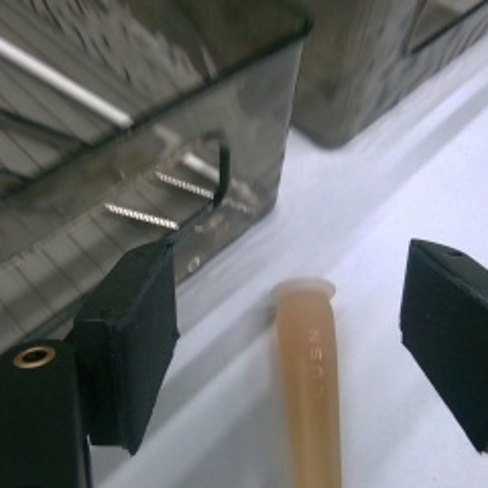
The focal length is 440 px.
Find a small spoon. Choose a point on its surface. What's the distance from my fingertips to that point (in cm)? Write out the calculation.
Where the fingertips would meet: pixel (288, 273), depth: about 11.4 cm
Small spoon: pixel (310, 375), depth: about 12.5 cm
Ahead = object depth - fingertip depth = 12.5 - 11.4 = 1.1 cm
Right of the fingertips: about 0.7 cm
Down from the fingertips: about 3.0 cm
Total distance = sqrt(ahead^2 + right^2 + down^2) = sqrt(1.1^2 + 0.7^2 + 3.0^2) = 3.3 cm
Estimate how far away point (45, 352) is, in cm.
6.7
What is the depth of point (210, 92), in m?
0.097
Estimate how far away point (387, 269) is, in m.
0.164
